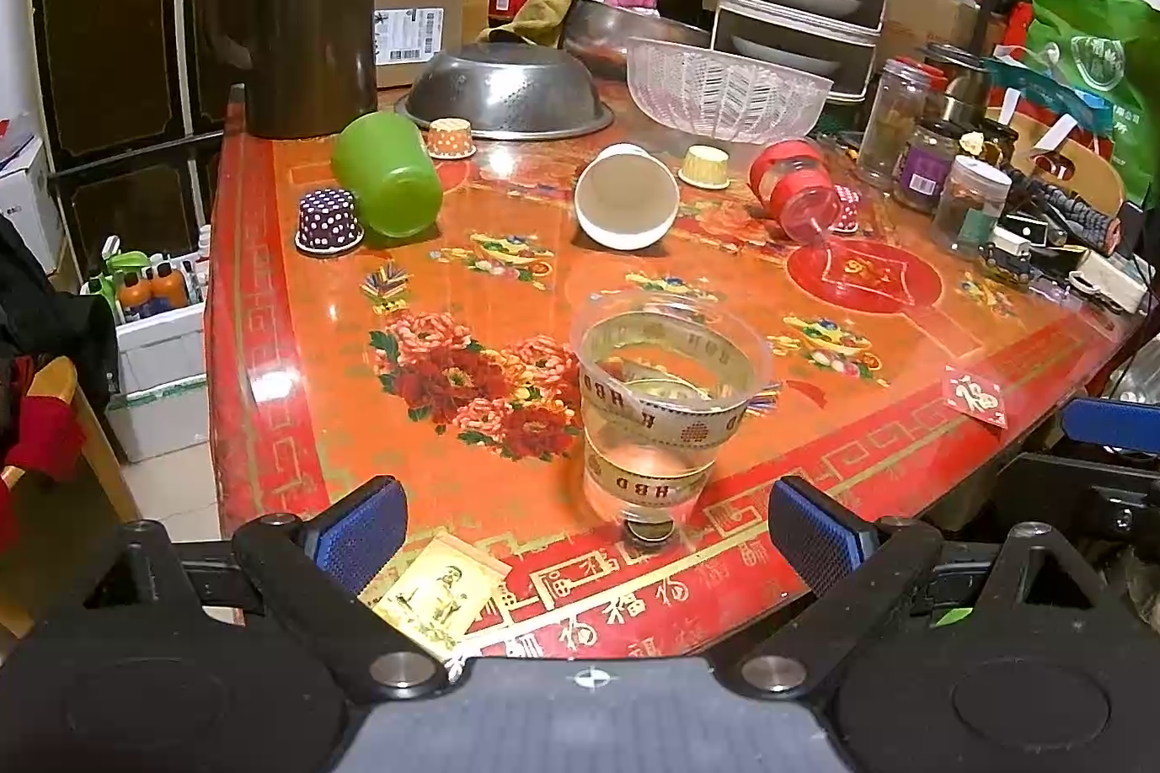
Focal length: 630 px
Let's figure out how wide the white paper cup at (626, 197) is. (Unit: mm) ~74 millimeters
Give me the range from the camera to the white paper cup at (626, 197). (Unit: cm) ~43.6 centimeters
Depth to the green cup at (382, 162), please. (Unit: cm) ~40.3 centimeters
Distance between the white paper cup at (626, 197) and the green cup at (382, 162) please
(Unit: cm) ~17.2 centimeters
